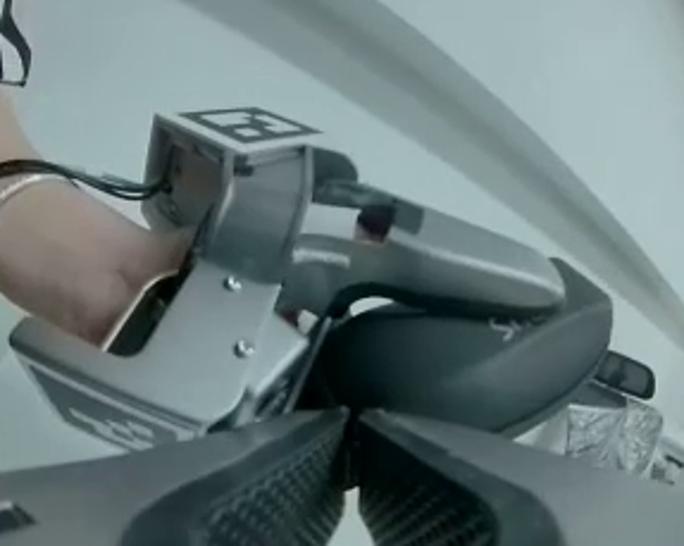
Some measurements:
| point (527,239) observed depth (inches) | 43.3 |
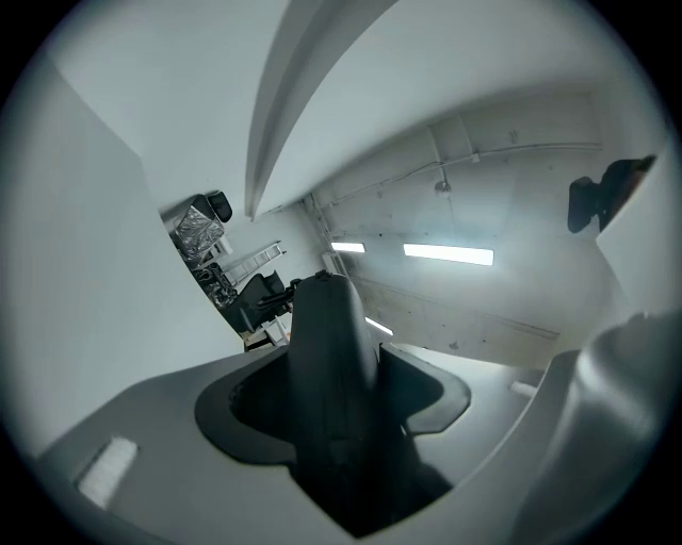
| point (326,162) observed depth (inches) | 63.5 |
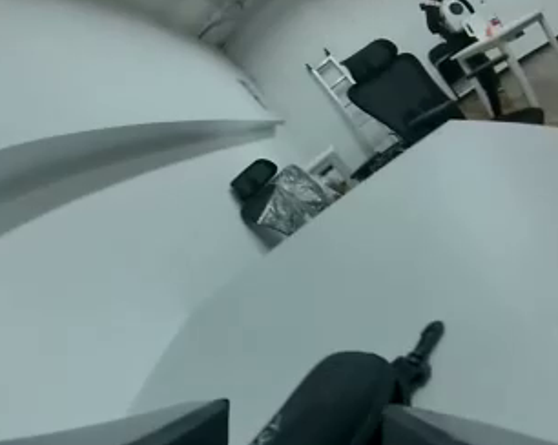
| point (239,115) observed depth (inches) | 96.4 |
